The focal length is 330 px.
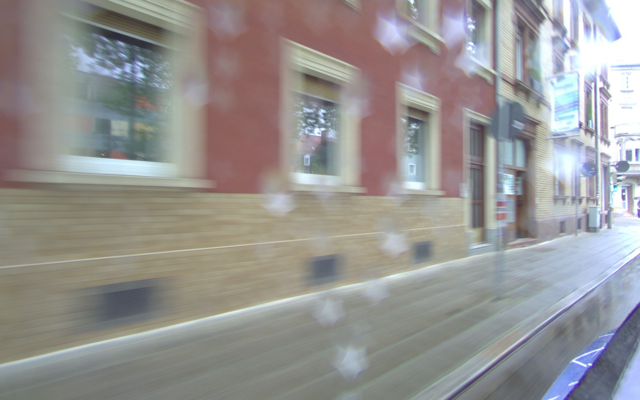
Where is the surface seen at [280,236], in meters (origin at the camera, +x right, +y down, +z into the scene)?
(-0.55, 0.48, 4.58)

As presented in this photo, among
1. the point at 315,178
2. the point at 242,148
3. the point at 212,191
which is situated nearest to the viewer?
the point at 212,191

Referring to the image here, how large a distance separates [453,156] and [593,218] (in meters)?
13.1

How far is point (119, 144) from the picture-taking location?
3.60 meters

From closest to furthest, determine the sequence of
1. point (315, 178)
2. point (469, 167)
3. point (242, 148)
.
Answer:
1. point (242, 148)
2. point (315, 178)
3. point (469, 167)

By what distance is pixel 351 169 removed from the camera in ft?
18.1

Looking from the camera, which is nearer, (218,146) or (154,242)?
(154,242)

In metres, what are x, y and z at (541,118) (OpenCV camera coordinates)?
(7.32, -2.59, 11.11)

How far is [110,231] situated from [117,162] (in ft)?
2.35

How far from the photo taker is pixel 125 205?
336 cm

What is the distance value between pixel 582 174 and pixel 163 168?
18.2 m

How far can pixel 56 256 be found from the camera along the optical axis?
297cm

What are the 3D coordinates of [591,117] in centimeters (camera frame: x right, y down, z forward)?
(1338, -391, 1658)

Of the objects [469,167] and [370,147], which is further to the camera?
[469,167]

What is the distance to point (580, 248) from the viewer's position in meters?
10.4

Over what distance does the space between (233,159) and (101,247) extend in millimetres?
1669

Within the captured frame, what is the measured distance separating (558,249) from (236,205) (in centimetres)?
991

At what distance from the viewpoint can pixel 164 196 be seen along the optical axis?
361cm

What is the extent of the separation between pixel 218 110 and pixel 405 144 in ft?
15.4

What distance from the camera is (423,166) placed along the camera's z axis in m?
7.28

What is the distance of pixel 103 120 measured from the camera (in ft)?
11.7

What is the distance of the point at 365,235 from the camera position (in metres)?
5.62

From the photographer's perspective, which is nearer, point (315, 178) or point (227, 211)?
point (227, 211)
